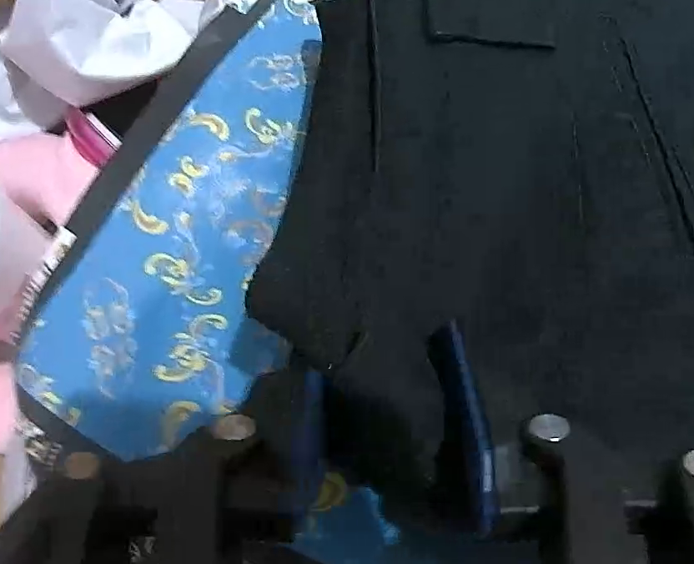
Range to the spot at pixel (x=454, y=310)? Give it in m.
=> 0.121 m
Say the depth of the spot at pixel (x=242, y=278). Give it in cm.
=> 17.7 cm
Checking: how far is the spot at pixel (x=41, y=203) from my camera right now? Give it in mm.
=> 251 mm
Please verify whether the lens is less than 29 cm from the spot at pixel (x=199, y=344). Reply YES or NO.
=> YES
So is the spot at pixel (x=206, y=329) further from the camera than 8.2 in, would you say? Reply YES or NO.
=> NO
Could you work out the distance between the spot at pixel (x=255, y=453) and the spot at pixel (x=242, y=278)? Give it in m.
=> 0.104 m
